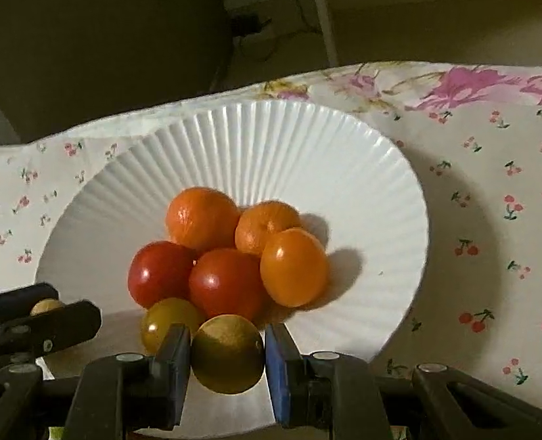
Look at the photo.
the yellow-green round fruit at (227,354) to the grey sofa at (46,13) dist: 46.7 cm
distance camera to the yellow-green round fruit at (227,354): 13.0 cm
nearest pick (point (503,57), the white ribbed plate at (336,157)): the white ribbed plate at (336,157)
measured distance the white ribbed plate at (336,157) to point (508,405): 21.2 cm
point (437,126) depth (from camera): 32.5 cm
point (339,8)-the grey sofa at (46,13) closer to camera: the grey sofa at (46,13)
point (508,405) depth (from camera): 7.4 cm
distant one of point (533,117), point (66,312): point (533,117)
